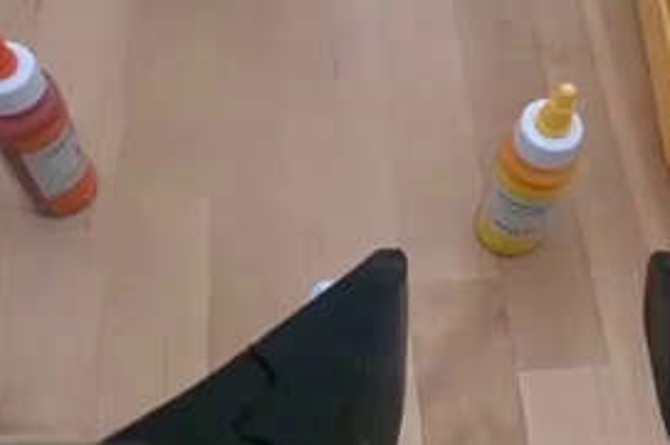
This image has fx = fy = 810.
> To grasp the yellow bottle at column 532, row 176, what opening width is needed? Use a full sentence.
Side to side, the width of the yellow bottle at column 532, row 176 is about 1.2 in.
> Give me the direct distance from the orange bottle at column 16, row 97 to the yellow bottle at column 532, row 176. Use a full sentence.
From the orange bottle at column 16, row 97 to the yellow bottle at column 532, row 176 it is 8.3 in.
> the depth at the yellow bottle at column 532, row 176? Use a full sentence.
From the viewpoint of this photo, the yellow bottle at column 532, row 176 is 13.6 in away.
